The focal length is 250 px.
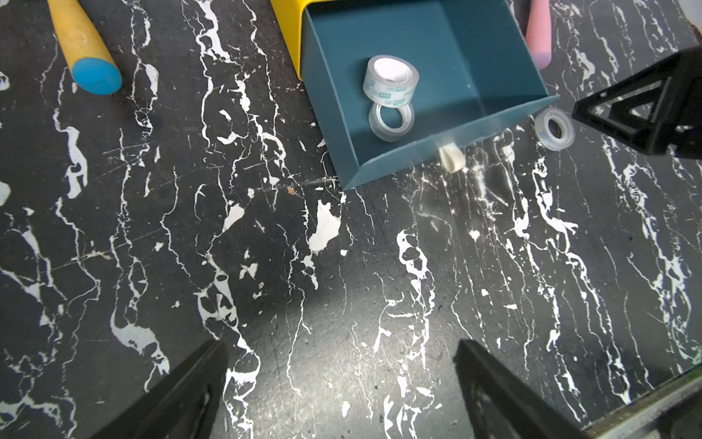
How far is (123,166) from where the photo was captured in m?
0.186

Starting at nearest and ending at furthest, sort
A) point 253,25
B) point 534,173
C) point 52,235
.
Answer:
1. point 52,235
2. point 253,25
3. point 534,173

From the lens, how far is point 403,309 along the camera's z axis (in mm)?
210

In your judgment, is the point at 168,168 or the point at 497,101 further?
the point at 497,101

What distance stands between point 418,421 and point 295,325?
0.402 ft

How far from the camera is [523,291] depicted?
0.777 feet

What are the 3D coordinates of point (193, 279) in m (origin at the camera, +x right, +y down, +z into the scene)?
(-0.111, 0.045, 0.182)

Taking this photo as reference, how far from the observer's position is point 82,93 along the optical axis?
0.190m

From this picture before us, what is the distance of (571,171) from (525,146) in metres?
0.063

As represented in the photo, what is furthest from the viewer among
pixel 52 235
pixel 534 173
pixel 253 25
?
pixel 534 173

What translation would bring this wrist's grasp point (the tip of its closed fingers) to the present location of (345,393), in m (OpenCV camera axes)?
(0.002, 0.078, 0.094)

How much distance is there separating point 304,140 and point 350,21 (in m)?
0.127

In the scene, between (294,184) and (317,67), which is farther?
(294,184)

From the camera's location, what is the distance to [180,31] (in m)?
0.215

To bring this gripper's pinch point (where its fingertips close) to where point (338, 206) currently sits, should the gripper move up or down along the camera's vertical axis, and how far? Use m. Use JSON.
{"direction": "up", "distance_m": 0.057}

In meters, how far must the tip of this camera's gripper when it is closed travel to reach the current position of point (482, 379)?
0.048

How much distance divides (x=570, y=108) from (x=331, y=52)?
0.294 m

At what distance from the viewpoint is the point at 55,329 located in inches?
6.35

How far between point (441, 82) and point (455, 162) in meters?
0.106

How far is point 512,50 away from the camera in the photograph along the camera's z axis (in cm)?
22.1

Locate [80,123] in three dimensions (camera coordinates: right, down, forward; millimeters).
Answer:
(-199, -64, 186)

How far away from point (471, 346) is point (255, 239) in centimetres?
16.1

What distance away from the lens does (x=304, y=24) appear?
175 millimetres

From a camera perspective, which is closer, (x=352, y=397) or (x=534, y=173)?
(x=352, y=397)

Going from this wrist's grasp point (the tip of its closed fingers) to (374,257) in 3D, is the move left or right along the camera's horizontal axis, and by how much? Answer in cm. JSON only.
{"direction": "right", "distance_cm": 2.7}

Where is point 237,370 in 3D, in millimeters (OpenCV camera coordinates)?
(-76, 105, 178)

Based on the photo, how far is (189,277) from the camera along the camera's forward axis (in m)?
0.182
